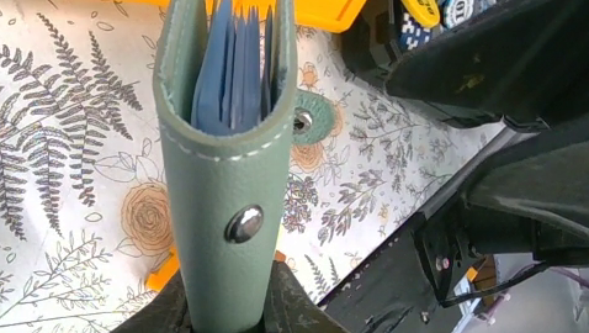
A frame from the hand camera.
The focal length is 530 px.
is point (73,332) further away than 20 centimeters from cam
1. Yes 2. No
1.
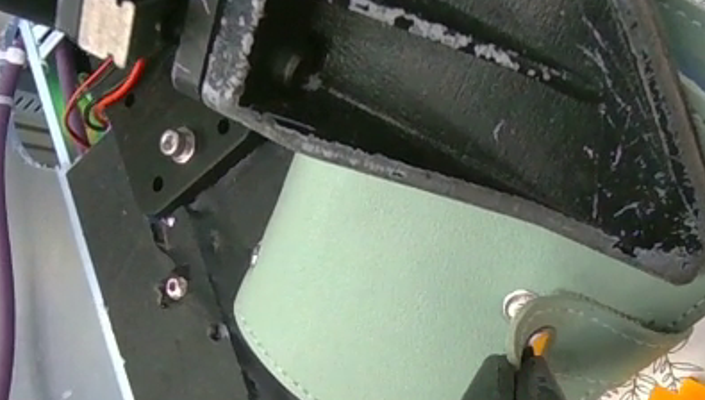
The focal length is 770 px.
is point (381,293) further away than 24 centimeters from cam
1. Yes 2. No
2.
